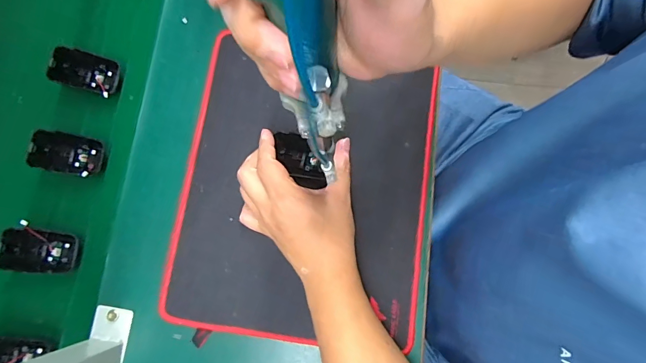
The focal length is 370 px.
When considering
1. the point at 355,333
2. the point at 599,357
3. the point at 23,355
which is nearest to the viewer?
the point at 599,357

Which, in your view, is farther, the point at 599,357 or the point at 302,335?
the point at 302,335

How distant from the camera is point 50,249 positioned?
39.6 centimetres

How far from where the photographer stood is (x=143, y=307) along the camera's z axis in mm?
395

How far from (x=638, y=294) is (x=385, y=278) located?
22.9cm

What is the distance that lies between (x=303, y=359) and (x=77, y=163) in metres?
0.331

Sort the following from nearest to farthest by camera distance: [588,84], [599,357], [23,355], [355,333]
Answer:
[599,357]
[588,84]
[355,333]
[23,355]

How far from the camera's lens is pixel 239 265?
0.403m

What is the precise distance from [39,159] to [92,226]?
8.8 cm

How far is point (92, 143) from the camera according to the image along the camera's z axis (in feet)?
1.373

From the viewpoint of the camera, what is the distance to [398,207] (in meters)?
0.417

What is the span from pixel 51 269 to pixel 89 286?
0.041 m

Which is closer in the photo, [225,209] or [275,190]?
[275,190]

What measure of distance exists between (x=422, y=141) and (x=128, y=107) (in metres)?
0.346

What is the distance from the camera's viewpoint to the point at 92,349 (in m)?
0.352

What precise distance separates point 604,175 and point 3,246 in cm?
52.1

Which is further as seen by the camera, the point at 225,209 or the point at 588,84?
the point at 225,209

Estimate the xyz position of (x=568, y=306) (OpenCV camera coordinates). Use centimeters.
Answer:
(15.3, 7.8, 23.2)

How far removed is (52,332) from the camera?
39.2cm

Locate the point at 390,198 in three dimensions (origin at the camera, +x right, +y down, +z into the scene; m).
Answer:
(0.075, 0.019, 0.416)

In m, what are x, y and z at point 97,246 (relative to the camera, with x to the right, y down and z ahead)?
(-0.245, 0.070, 0.405)

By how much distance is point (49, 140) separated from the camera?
40.2 cm

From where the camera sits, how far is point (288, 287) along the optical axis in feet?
1.320
